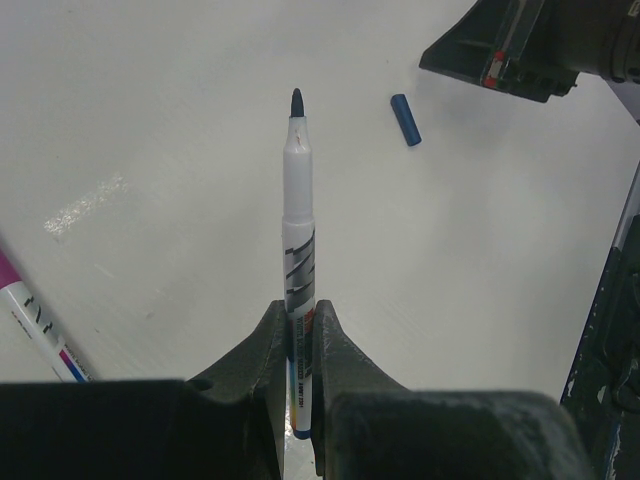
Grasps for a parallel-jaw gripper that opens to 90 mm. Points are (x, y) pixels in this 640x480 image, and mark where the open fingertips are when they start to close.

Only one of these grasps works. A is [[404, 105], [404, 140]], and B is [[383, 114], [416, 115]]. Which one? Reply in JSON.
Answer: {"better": "B", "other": "too_narrow"}

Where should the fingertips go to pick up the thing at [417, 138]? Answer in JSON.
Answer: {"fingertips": [[389, 125], [417, 118]]}

